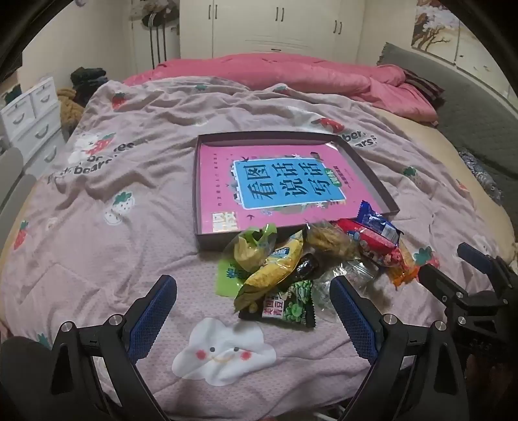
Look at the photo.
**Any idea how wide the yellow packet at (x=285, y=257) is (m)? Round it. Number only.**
0.02

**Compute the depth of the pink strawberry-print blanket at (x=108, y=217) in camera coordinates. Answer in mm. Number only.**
239

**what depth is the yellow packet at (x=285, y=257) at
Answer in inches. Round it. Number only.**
8

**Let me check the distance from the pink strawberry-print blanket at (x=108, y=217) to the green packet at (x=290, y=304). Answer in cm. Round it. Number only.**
27

